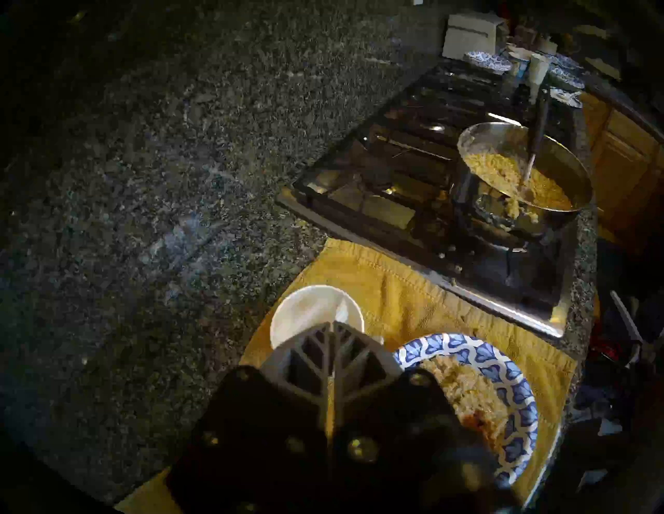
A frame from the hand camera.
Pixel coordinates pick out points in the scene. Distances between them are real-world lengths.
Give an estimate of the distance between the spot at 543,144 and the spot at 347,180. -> 337 mm
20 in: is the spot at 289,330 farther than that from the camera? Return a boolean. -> false
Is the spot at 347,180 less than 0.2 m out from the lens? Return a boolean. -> false
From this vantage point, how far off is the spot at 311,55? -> 442 mm
